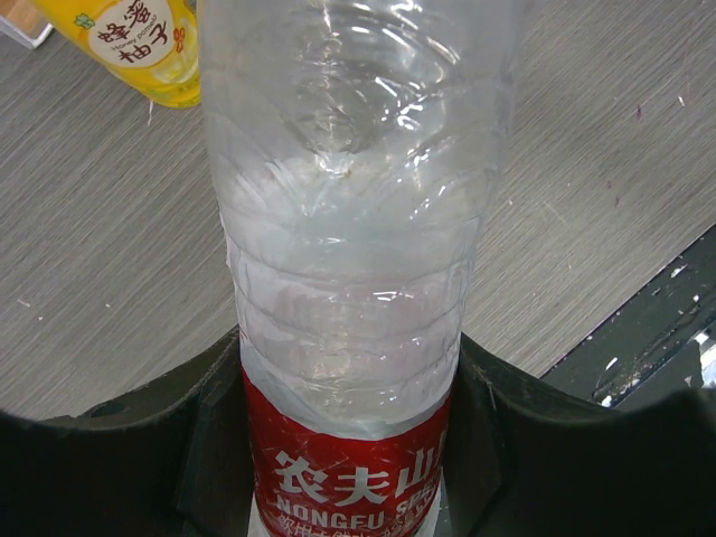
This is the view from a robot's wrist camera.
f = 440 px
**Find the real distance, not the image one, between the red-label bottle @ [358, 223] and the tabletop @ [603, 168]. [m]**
~0.345 m.

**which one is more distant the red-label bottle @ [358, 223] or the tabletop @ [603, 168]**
The tabletop.

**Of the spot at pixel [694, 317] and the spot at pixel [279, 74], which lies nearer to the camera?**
The spot at pixel [279, 74].

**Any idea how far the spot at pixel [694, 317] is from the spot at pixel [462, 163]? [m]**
~0.391 m.

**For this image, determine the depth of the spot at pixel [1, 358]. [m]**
~0.352 m.

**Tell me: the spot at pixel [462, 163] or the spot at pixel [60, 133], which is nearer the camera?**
The spot at pixel [462, 163].

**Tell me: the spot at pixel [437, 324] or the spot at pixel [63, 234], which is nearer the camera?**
The spot at pixel [437, 324].

